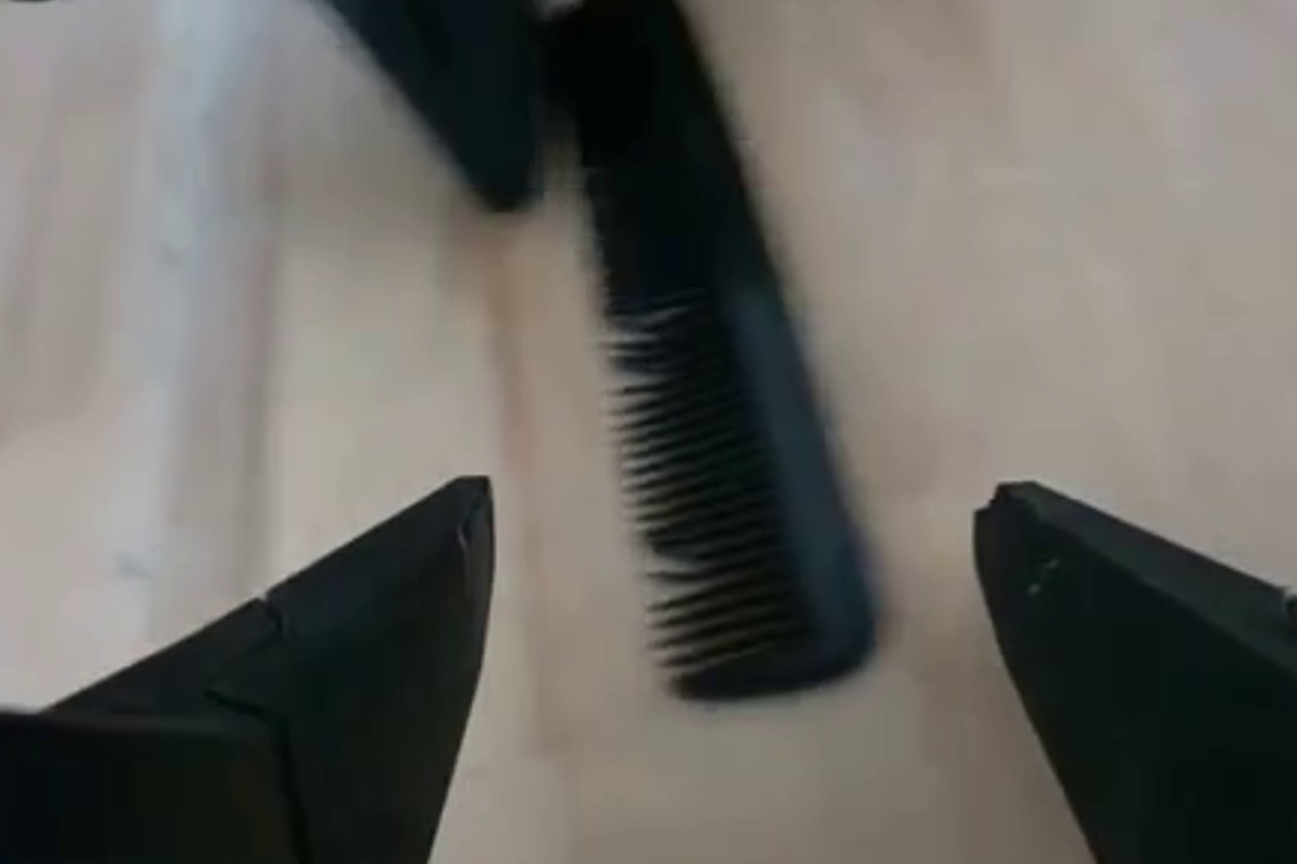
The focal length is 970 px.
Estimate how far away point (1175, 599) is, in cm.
7.4
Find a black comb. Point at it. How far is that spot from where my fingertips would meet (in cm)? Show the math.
Where the fingertips would meet: at (737, 518), depth ~ 10.9 cm
Black comb: at (763, 611), depth ~ 12.3 cm
Ahead = object depth - fingertip depth = 12.3 - 10.9 = 1.4 cm
Right of the fingertips ~ 0.5 cm
Down from the fingertips ~ 1.4 cm
Total distance = sqrt(ahead**2 + right**2 + down**2) = sqrt(1.4**2 + 0.5**2 + 1.4**2) = 2.0 cm
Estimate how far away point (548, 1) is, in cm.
18.8
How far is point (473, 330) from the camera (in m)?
0.160
